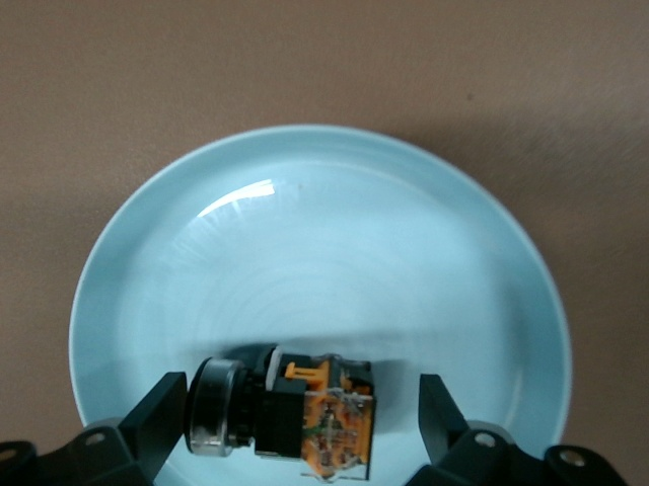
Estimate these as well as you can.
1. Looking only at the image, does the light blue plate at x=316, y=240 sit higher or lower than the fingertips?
higher
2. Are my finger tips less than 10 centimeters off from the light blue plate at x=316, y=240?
yes
